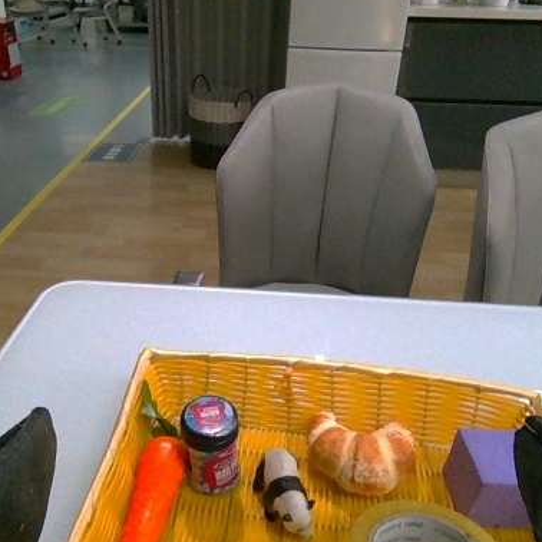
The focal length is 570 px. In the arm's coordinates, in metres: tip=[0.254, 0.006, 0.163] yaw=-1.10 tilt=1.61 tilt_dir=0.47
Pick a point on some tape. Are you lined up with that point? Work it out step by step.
Tape: pixel (433, 536)
Where the gripper would land, going straight down: below the image
Error right in the image ≈ 0.156 m
Error up in the image ≈ 0.219 m
Image right, in the arm's axes = (cos(yaw), sin(yaw)) = (cos(-1.10), sin(-1.10)) = (0.454, -0.891)
Image up, in the arm's axes = (-sin(yaw), cos(yaw)) = (0.891, 0.454)
Move = error right × image right + error up × image up = 0.156 × (0.454, -0.891) + 0.219 × (0.891, 0.454) = (0.266, -0.040) m
Goal = tip + move = (0.254, 0.006) + (0.266, -0.040) = (0.520, -0.034) m
Distance to move = √(0.266² + (-0.040)²) = 0.269 m
Lined up (within 0.02 m)? 0.269 ≥ 0.02, so no
